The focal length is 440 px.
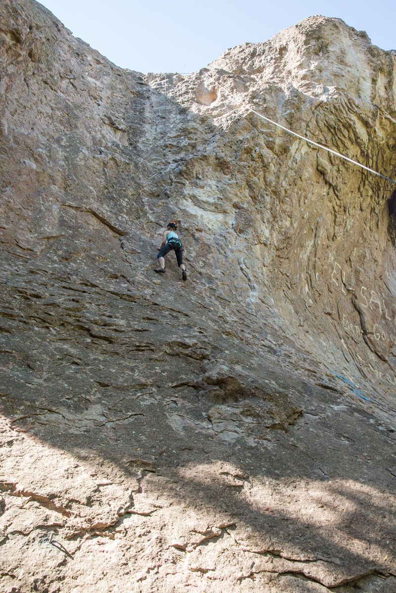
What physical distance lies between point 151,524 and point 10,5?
834cm

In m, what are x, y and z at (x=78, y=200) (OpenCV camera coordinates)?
(-1.94, -1.57, 7.12)

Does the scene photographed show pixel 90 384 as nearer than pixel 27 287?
Yes

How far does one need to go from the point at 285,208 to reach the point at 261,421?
6578 mm

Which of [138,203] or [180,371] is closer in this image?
[180,371]

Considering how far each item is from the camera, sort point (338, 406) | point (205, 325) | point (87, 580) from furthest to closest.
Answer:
point (205, 325) > point (338, 406) > point (87, 580)

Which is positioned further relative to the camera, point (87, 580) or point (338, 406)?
point (338, 406)

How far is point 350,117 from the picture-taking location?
35.0ft

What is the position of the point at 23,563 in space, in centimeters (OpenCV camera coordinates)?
(-84, 128, 210)

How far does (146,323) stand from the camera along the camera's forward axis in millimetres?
5367

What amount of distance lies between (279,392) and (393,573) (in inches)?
85.2

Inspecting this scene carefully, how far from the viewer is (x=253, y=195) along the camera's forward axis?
362 inches

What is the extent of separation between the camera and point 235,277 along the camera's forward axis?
790cm

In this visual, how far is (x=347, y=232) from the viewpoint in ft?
39.5

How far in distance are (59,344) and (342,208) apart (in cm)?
930

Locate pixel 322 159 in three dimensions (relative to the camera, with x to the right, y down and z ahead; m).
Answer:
(2.99, -3.29, 10.48)

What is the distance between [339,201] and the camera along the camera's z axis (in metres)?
11.3

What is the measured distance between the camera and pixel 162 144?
32.1 ft

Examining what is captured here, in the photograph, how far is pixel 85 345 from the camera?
4.54 m

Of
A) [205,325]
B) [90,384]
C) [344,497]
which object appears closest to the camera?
[344,497]

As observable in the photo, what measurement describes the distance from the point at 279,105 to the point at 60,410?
905 centimetres

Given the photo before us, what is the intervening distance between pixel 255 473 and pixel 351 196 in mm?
10192

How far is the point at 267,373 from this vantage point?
5.16 m
